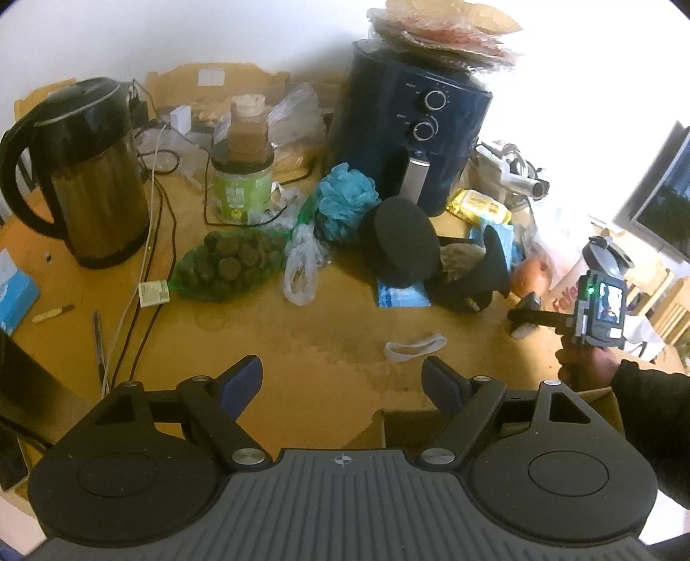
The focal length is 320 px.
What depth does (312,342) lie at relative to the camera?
38.2cm

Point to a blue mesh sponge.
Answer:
(345, 201)

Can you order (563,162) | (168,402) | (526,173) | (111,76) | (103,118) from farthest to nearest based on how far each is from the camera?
(563,162)
(111,76)
(526,173)
(103,118)
(168,402)

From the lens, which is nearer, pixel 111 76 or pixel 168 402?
pixel 168 402

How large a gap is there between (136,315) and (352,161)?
0.388 meters

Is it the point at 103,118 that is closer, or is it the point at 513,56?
the point at 103,118

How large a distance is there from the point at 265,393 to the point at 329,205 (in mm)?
255

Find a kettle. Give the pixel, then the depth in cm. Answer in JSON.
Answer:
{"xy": [86, 173], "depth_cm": 27.5}

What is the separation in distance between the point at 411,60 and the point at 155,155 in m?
0.468

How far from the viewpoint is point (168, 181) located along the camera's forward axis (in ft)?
1.679

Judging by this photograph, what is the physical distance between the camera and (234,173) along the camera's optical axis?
1.313 feet

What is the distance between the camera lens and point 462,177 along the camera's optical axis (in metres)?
0.662

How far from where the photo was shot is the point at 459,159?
0.474 meters

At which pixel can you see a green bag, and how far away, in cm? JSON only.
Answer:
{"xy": [229, 268], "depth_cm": 37.6}

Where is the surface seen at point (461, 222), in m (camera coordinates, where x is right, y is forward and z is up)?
(0.237, 0.601, 0.125)

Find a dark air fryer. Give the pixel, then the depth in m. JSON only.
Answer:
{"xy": [410, 130], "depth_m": 0.418}

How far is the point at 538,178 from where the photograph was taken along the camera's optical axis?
1.843 ft

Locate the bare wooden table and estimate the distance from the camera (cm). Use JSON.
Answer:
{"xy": [302, 345], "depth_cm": 37.8}

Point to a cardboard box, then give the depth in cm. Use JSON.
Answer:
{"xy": [414, 423], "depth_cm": 19.5}

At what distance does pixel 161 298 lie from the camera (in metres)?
0.345

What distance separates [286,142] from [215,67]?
0.326m

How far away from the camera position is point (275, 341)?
0.374 meters

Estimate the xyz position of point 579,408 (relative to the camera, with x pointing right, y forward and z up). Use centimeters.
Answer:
(6.4, 6.4, -3.3)
